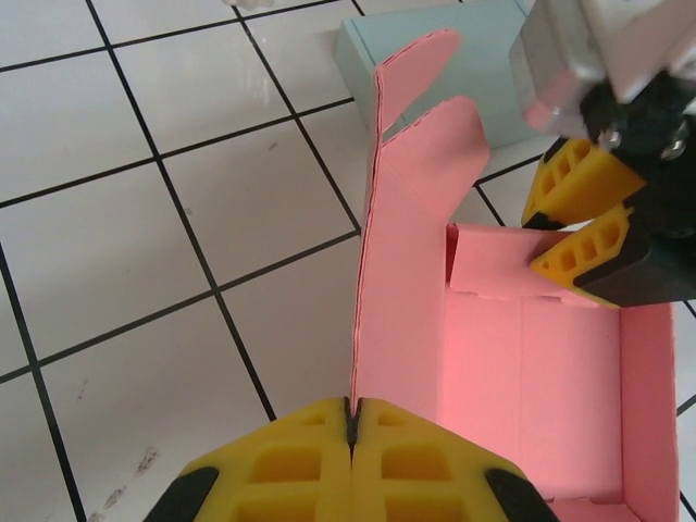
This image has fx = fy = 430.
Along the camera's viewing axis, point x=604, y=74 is 10.9 centimeters out.
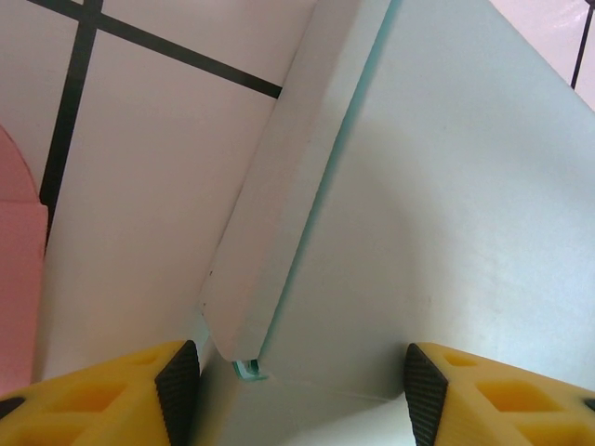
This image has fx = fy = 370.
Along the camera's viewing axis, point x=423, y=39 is 8.5 centimeters out.
